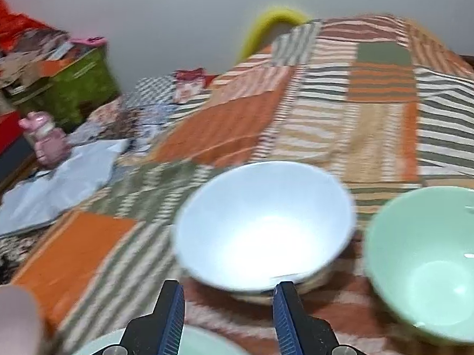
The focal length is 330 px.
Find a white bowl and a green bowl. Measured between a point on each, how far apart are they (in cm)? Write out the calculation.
White bowl: pixel (262, 226), depth ~ 31.1 cm
Green bowl: pixel (457, 264), depth ~ 22.2 cm
Difference in the image plane ~ 15.7 cm
Depth difference = 31.1 - 22.2 = 8.9 cm
Total distance = sqrt(difference in the image plane**2 + depth difference**2) = sqrt(15.7**2 + 8.9**2) = 18.0 cm
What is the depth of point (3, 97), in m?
1.46
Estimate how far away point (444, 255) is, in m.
0.23
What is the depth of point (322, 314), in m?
0.22
